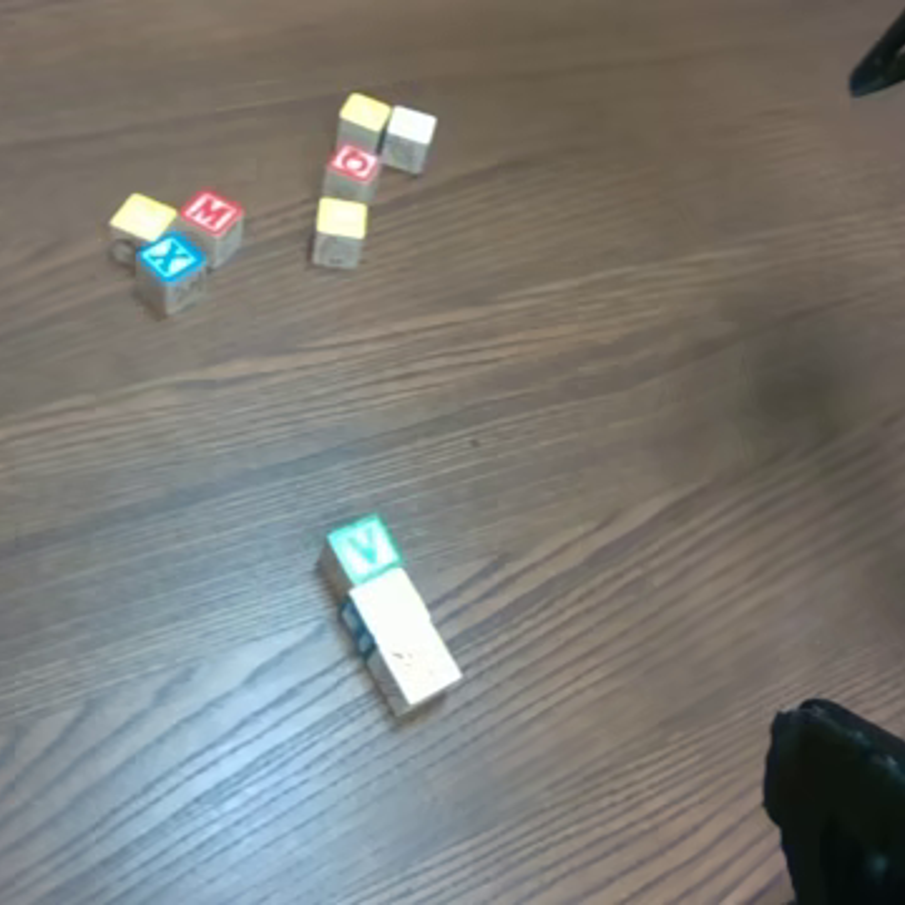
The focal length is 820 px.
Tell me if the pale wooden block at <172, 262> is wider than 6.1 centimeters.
no
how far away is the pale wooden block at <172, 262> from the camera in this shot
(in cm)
approx. 47.1 centimeters
